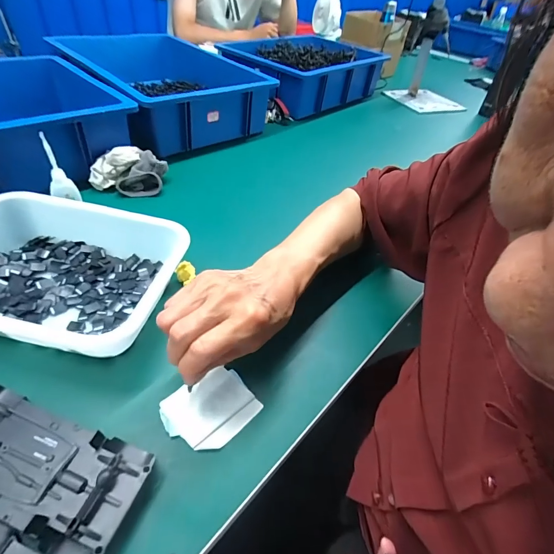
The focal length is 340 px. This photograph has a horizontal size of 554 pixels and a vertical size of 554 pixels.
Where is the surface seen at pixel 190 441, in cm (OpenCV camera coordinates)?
(-7.4, 14.1, 29.4)

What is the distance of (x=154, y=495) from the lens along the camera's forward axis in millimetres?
264

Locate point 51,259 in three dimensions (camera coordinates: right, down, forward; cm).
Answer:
(-27.5, -2.1, 41.7)

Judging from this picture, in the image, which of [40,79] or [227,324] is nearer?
[227,324]

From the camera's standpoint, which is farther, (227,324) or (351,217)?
(351,217)

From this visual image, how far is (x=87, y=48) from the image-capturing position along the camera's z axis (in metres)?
0.831

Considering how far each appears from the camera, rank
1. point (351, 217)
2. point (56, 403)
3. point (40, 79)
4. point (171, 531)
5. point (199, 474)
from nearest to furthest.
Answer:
point (171, 531) < point (199, 474) < point (56, 403) < point (351, 217) < point (40, 79)

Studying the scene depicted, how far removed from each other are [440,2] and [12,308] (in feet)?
4.112

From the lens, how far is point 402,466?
348mm

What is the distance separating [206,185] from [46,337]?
0.492 meters

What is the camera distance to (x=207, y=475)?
0.278 metres

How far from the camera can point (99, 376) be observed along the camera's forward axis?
13.08 inches

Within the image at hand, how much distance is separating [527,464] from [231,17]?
5.856ft

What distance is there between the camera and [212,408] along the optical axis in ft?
1.039

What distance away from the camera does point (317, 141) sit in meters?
0.904

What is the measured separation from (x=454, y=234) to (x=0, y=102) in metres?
0.783

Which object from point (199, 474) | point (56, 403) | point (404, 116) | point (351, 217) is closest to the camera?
point (199, 474)

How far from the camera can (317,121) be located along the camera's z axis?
893 mm

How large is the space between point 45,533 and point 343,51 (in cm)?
120.7

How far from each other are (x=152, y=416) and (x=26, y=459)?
0.301 ft

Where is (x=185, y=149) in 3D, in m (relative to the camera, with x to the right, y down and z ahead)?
(-0.181, -0.253, 0.680)

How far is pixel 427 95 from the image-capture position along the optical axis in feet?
3.685
